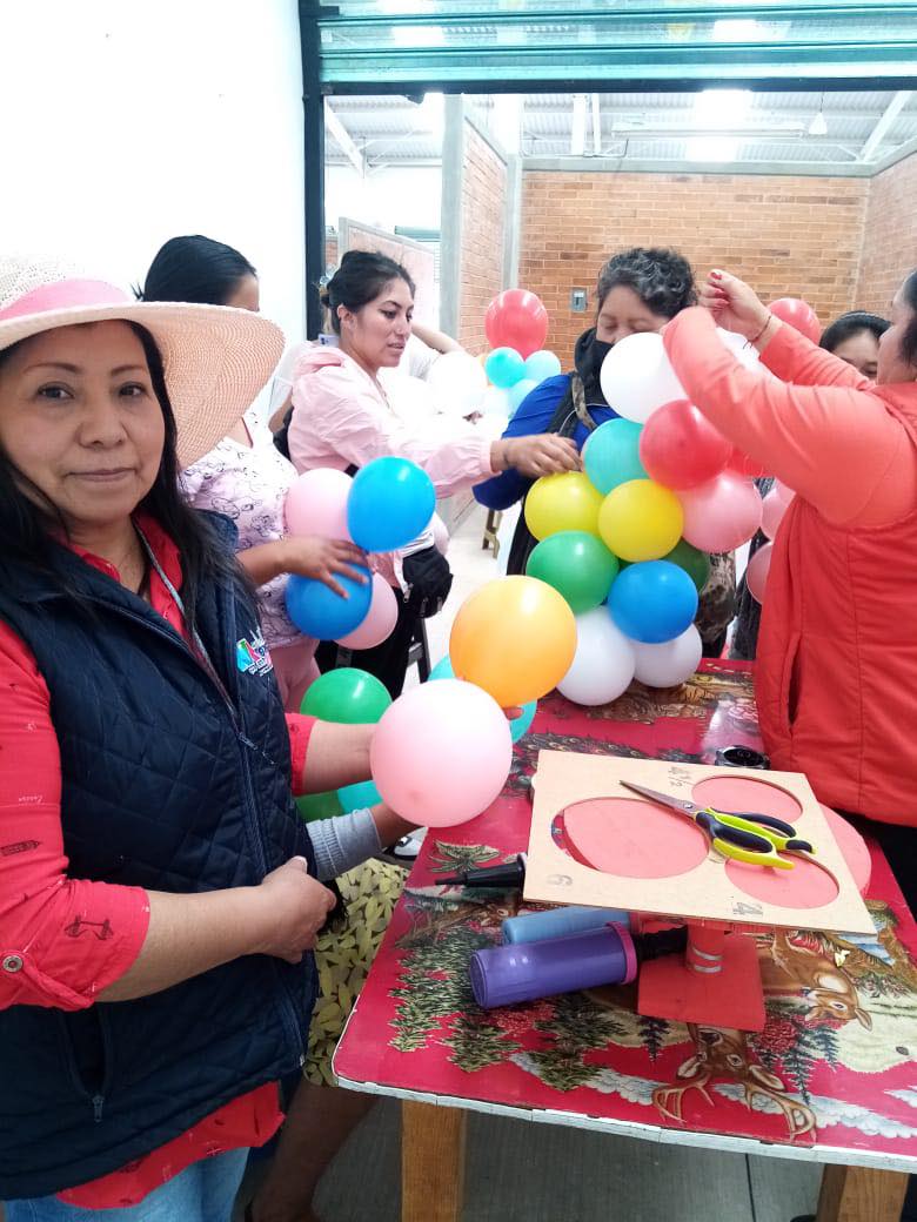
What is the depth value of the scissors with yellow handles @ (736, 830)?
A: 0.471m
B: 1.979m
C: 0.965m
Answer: C
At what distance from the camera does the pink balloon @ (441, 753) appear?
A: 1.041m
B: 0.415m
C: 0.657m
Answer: A
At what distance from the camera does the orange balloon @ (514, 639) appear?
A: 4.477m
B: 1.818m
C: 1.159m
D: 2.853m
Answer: C
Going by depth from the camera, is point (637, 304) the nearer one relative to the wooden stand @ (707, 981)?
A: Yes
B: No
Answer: B
